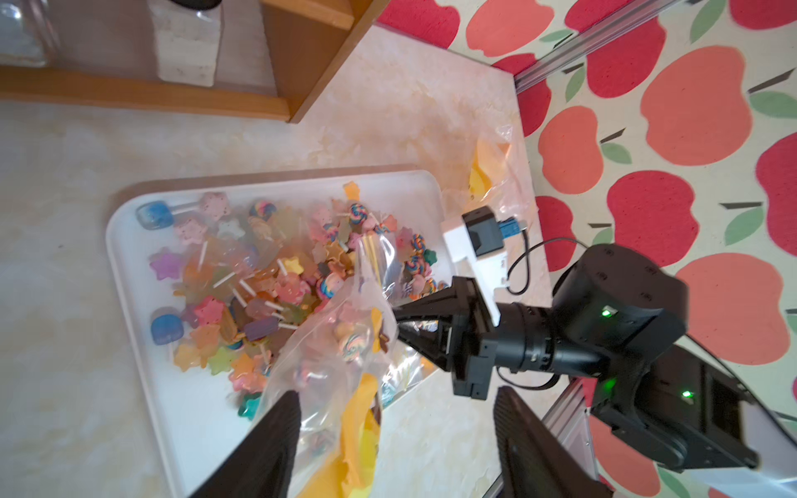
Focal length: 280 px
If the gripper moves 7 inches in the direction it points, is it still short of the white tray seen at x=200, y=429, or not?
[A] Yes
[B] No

B

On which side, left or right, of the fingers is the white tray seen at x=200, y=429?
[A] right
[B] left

B

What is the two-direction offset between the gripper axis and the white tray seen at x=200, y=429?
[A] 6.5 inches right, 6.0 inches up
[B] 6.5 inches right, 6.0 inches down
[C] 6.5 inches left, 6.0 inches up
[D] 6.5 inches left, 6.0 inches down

D

